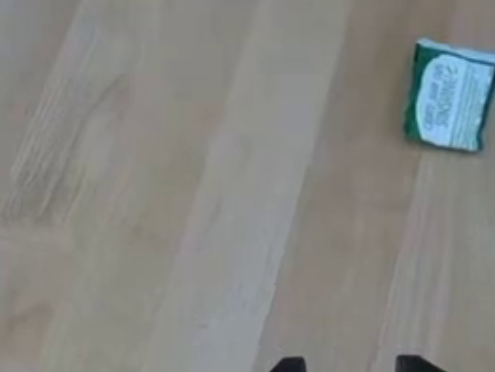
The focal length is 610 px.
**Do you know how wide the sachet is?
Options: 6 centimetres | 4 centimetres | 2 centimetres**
4 centimetres

